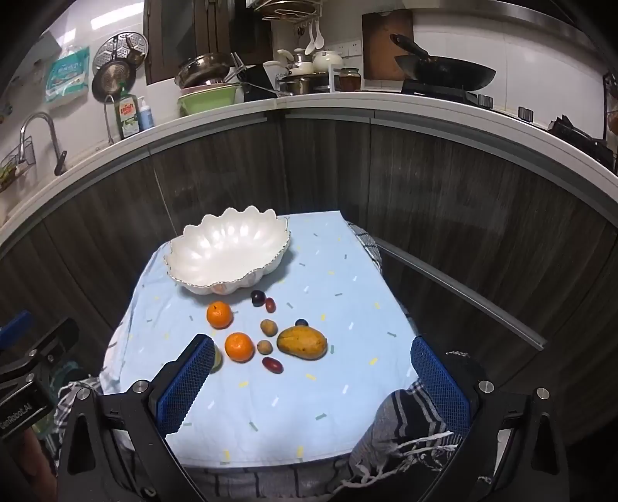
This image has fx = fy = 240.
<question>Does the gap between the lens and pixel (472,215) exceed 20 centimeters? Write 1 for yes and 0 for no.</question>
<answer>1</answer>
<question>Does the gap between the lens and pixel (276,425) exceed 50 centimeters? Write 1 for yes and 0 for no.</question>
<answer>0</answer>
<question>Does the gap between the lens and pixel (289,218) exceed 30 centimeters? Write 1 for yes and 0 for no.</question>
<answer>1</answer>
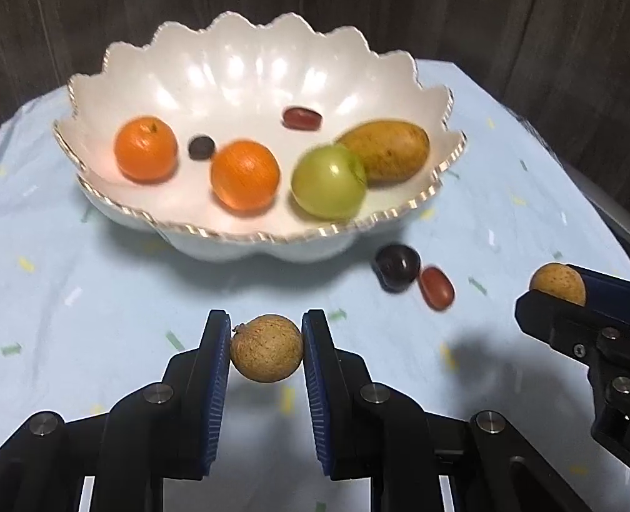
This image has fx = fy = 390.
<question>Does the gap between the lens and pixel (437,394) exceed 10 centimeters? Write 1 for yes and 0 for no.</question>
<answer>1</answer>
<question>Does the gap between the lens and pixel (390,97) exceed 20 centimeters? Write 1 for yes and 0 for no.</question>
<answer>1</answer>
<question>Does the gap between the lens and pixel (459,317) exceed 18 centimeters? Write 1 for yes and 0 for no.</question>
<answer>1</answer>
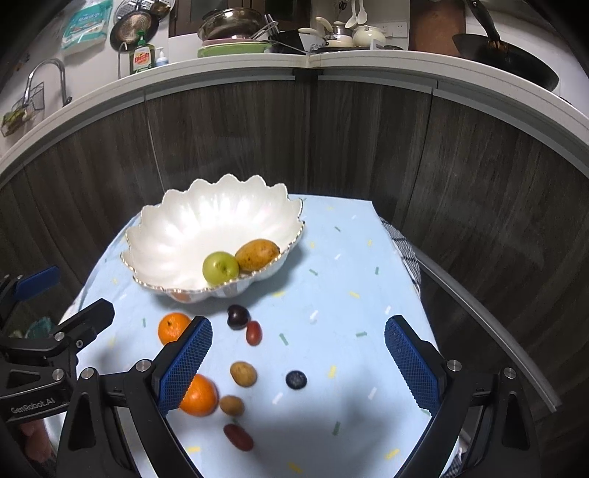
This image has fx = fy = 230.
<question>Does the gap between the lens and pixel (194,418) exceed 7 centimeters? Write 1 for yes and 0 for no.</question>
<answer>1</answer>
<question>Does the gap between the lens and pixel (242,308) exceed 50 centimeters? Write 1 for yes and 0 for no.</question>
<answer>0</answer>
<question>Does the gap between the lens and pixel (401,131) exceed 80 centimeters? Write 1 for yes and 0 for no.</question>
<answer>0</answer>
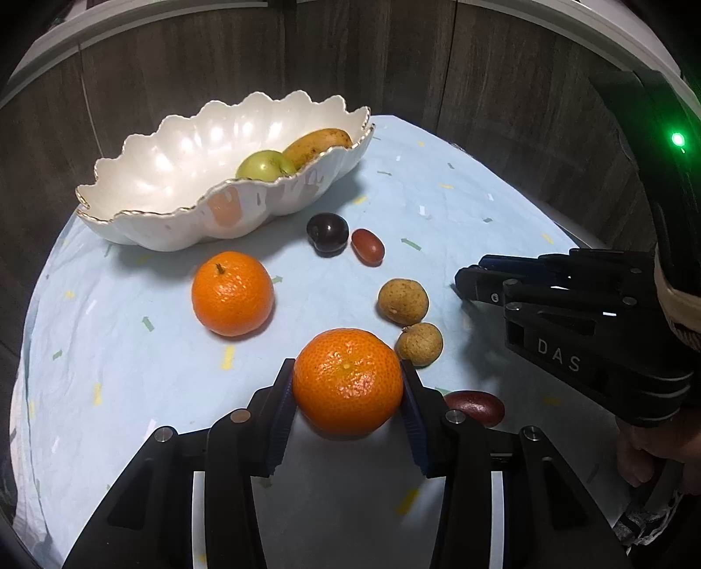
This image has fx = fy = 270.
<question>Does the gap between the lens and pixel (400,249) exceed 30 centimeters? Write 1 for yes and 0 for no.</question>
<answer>0</answer>
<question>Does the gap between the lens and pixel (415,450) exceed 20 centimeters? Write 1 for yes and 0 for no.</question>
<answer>0</answer>
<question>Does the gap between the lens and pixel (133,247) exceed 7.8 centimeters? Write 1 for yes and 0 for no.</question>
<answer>1</answer>
